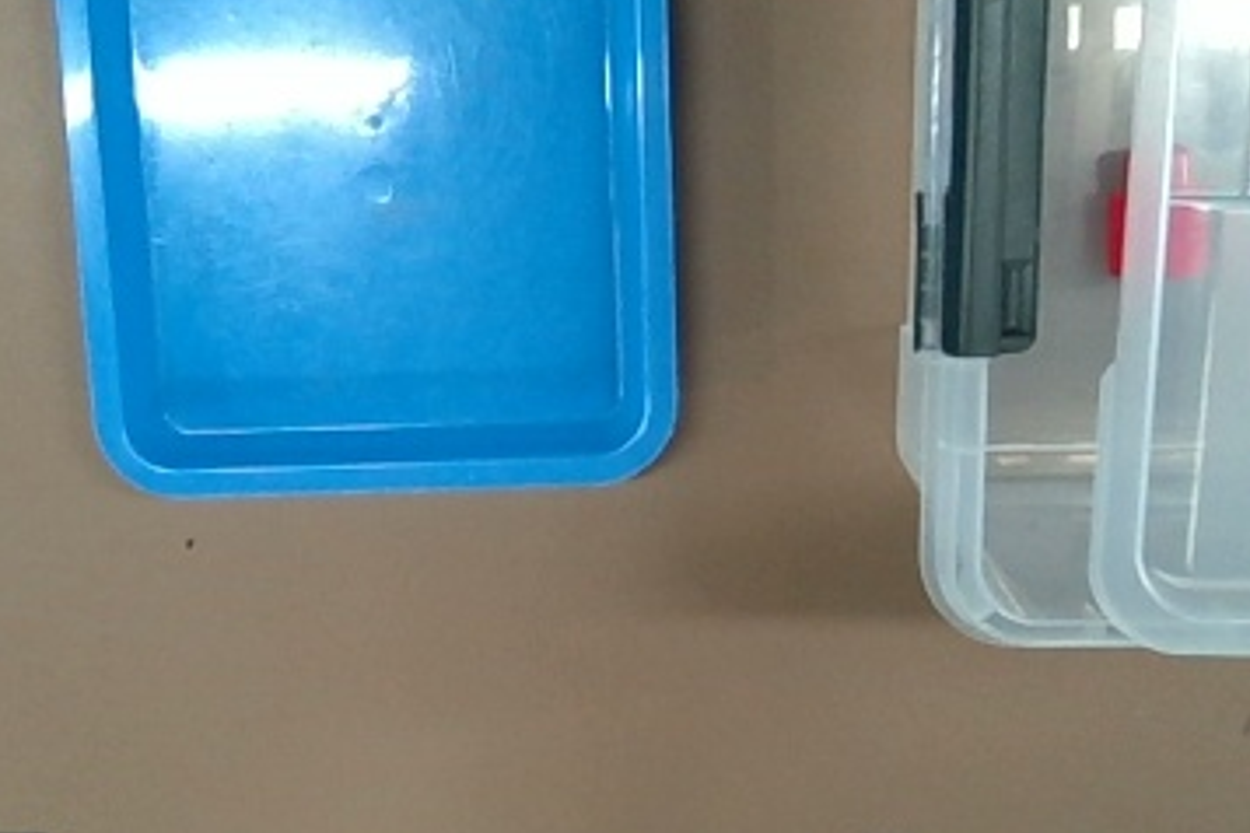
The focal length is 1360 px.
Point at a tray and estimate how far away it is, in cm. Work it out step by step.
Pixel: (369, 152)
Endpoints: (66, 117), (671, 90)
Size in pixels = sqrt((671 - 66)^2 + (117 - 90)^2) = 606 px
Actual size: about 26.4 cm
Depth = focal length * actual size / size in pixels = 1360 * 26.4 / 606 = 59.2 cm
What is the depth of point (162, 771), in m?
0.670
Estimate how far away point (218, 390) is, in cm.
63.8
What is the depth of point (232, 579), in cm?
65.3
